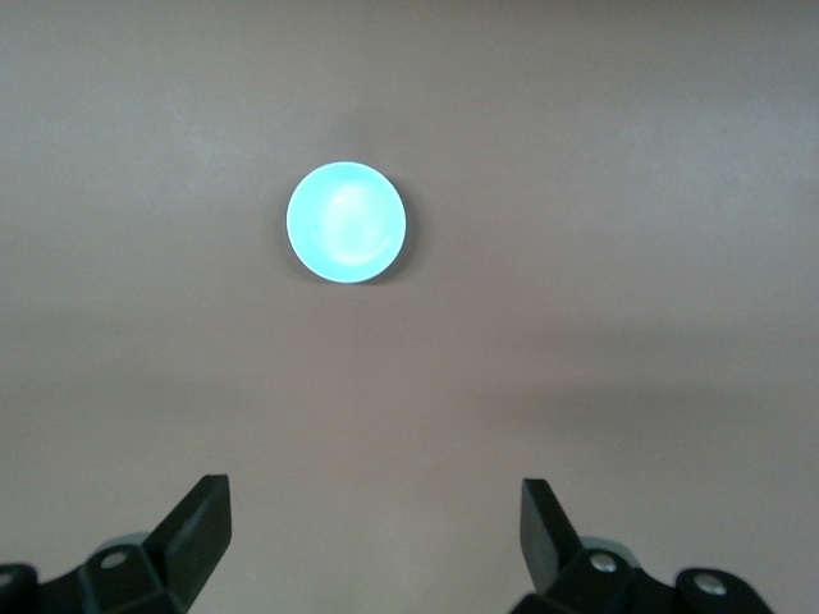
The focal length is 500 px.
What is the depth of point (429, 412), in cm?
57.8
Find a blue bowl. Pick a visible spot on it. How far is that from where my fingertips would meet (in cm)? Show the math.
Where the fingertips would meet: at (380, 489), depth ≈ 16.4 cm
Blue bowl: at (346, 210), depth ≈ 52.9 cm
Ahead = object depth - fingertip depth = 52.9 - 16.4 = 36.5 cm
Right of the fingertips ≈ -6.0 cm
Down from the fingertips ≈ -16.5 cm
Distance = sqrt(ahead^2 + right^2 + down^2) = sqrt(36.5^2 + (-6.0)^2 + (-16.5)^2) = 40.5 cm
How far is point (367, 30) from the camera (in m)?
0.501
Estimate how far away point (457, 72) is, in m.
0.507
